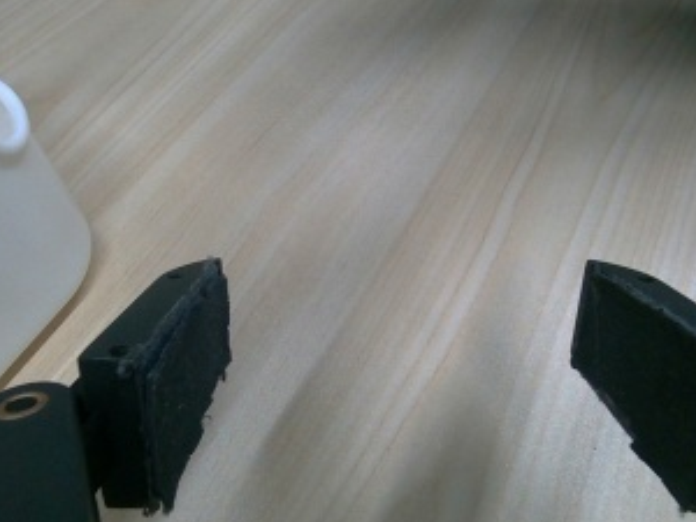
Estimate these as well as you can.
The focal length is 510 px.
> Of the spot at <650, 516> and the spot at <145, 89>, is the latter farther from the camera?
yep
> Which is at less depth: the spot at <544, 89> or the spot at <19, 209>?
spot at <19, 209>
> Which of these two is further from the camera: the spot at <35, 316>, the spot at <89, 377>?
spot at <35, 316>
